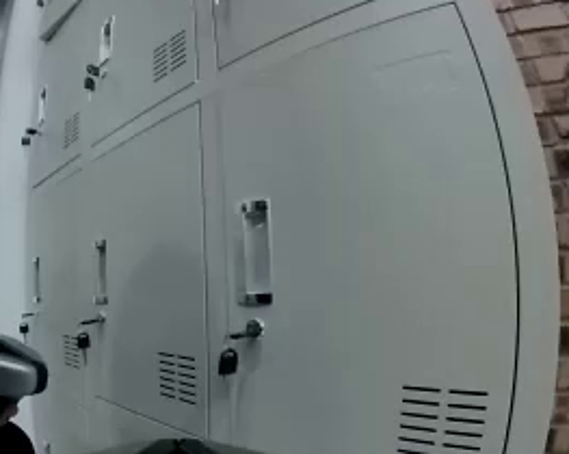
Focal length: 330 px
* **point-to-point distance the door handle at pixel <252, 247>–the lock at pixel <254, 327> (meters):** 0.083
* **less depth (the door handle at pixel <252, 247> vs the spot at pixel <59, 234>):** door handle at pixel <252, 247>
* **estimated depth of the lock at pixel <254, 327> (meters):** 0.322
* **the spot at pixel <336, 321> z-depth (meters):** 0.293
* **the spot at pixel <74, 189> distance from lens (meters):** 0.538
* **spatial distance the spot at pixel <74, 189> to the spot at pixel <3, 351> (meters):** 0.430
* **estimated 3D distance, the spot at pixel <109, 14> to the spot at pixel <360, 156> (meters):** 0.612
